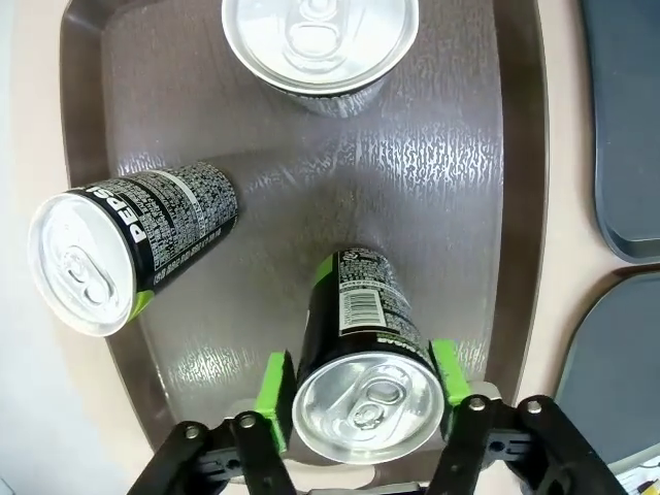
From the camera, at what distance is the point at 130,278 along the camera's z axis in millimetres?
107

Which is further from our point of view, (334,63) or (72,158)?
(72,158)

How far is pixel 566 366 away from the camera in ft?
0.820

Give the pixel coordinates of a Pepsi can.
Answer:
(125,249)

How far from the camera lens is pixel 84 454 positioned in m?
0.322

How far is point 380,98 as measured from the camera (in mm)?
195

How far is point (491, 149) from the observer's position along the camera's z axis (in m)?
0.201

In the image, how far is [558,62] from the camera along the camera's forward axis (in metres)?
0.183

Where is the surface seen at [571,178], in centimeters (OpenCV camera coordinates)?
(15.8, -4.8, 20.6)

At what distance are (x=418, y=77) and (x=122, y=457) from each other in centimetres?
43.4

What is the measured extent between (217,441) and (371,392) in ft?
0.166

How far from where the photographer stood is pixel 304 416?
11.5 centimetres

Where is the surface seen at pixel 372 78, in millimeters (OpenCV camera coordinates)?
(11, -44, 87)

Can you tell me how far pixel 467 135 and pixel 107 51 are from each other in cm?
23.4

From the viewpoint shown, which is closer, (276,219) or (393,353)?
(393,353)

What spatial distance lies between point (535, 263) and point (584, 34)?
6.22 inches

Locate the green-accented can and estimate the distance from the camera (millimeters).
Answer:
[361, 356], 111 millimeters

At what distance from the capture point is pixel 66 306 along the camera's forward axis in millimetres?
112

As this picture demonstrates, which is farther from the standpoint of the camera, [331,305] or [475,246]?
[475,246]
